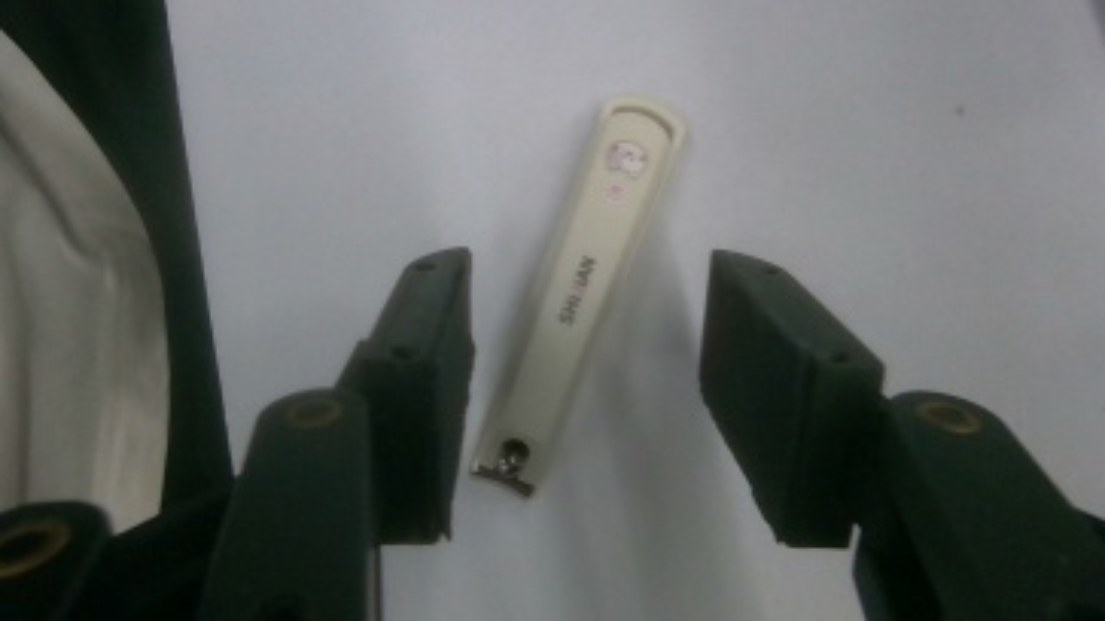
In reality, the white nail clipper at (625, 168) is 13 mm wide.
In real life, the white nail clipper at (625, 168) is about 73 mm long.
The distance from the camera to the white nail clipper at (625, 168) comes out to 121 mm.
